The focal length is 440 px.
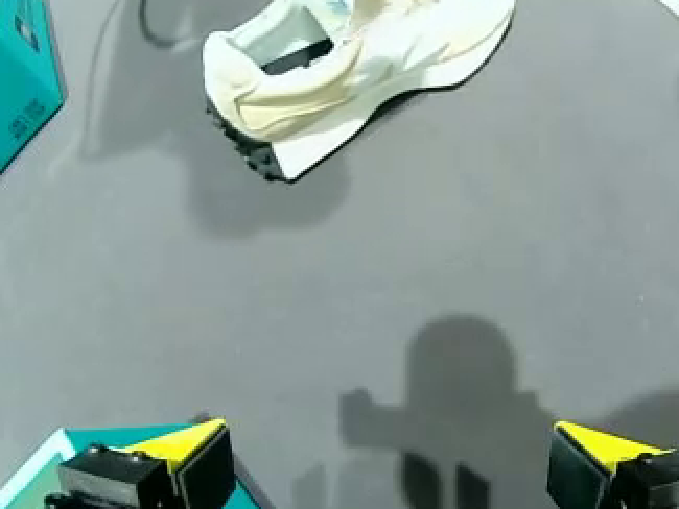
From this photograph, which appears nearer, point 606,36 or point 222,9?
point 606,36

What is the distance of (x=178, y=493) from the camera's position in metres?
0.08

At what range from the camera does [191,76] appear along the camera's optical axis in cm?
39.8

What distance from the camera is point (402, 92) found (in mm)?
347

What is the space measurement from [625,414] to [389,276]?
19.4cm

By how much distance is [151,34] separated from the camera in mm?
437

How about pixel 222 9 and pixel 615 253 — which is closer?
pixel 615 253

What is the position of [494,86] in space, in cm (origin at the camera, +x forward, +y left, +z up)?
(33.4, -12.4, 14.2)

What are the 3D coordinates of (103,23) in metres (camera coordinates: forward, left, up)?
(0.473, 0.328, 0.305)

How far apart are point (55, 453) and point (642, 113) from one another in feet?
1.56

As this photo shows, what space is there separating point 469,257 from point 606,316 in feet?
0.35

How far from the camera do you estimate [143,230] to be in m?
0.35

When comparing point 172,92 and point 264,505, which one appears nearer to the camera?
point 264,505

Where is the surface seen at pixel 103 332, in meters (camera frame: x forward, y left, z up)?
(0.334, 0.203, -0.063)

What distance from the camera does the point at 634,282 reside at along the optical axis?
267 millimetres

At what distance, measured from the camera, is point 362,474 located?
0.27m

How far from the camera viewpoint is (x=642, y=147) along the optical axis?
0.968 ft

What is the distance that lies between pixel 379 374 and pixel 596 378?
0.490ft

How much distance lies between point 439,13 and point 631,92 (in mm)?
189

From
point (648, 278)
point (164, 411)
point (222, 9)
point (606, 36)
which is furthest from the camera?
point (222, 9)

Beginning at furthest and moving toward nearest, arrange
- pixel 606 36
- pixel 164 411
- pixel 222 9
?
1. pixel 222 9
2. pixel 606 36
3. pixel 164 411

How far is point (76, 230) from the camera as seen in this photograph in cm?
37.2

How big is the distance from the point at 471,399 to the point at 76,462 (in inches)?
9.76
